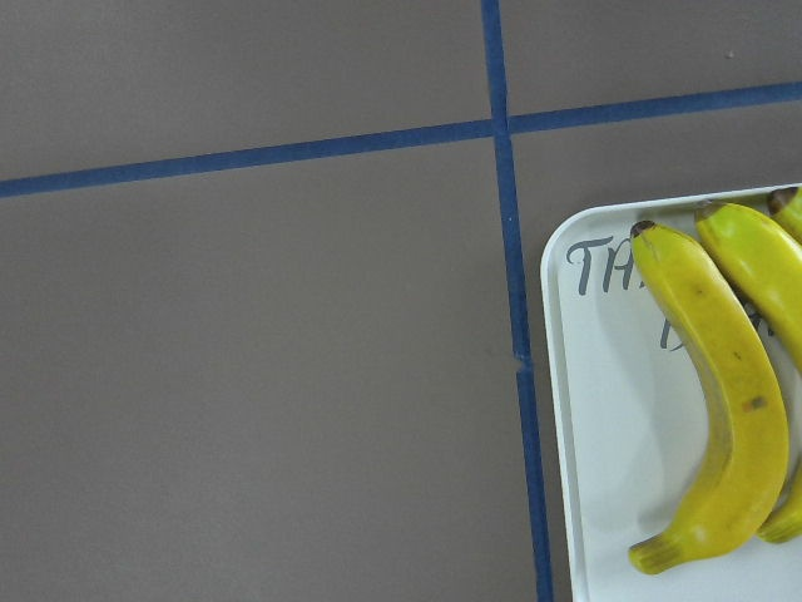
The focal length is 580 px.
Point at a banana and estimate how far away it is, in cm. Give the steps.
Pixel: (721, 388)
Edge pixels: (709, 558), (710, 257)
Apparent size = √((710 − 709)² + (558 − 257)²) = 301 px
Actual size ≈ 16.4 cm
Distance from the camera = focal length × actual size ÷ apparent size = 580 × 16.4 ÷ 301 = 31.6 cm
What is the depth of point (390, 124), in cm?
33.3
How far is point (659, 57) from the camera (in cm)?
32.0
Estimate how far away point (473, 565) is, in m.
0.351
